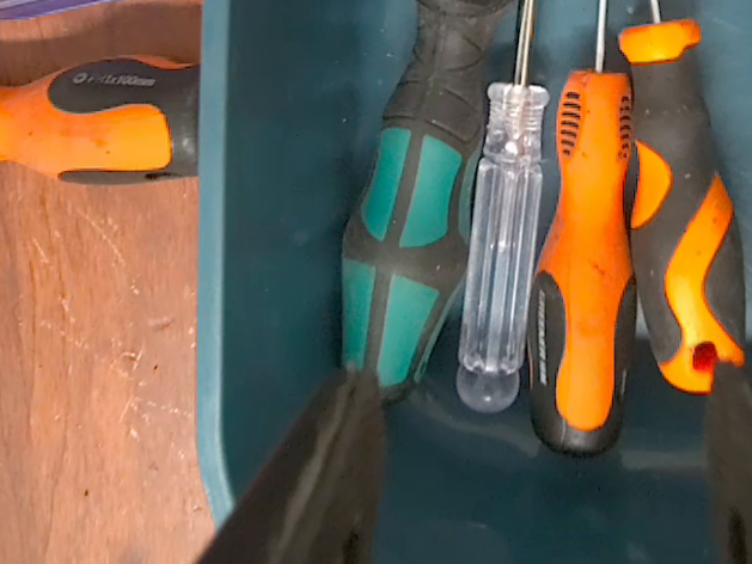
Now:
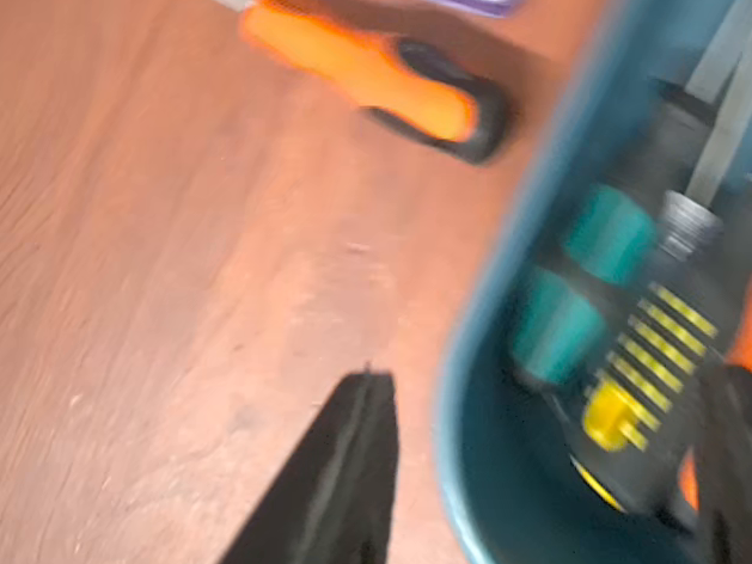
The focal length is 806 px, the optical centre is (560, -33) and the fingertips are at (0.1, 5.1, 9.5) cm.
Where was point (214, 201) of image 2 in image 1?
out of view
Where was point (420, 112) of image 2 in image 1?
[113, 153]
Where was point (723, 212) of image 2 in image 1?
[543, 77]
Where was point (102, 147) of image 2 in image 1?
out of view
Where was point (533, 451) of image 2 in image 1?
[431, 444]
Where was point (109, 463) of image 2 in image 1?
out of view
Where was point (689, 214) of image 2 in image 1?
[519, 105]
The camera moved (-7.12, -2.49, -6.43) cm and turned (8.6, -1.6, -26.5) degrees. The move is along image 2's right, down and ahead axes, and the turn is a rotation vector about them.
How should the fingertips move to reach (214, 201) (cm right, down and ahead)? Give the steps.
Same point in image 1: out of view, so can't triangulate
Depth ≈ 28.5 cm
Right of the camera ≈ -12.2 cm
Down from the camera ≈ 7.7 cm
From the fingertips = (right, down, depth) − fingertips = (-12.2, 7.7, 28.5) − (0.1, 5.1, 9.5) = (-12.3, 2.6, 19.0) cm
Between the fingers? no
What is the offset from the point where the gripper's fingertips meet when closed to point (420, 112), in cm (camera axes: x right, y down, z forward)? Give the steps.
Same point in image 1: (113, 153)
Lens distortion: small
Without the rotation = (113, 153) rotated by (-8.6, 1.6, 26.5) degrees = (67, 56)
Shift in x = 67 − 420 = -353 px
Pixels from centre = 67 − 560 = -493 px
Depth = (focal length × move right − pixels from centre × move ahead) / shift = (806 × (-7.12) − (-493) × (-6.43)) / (-353) = (-5738.72 − 3169.99) / (-353) = -8908.71 / (-353) = 25.2 cm
Right of the camera ≈ -4.4 cm
Down from the camera ≈ 4.2 cm
From the fingertips = (right, down, depth) − fingertips = (-4.4, 4.2, 25.2) − (0.1, 5.1, 9.5) = (-4.5, -0.9, 15.7) cm
Between the fingers? no
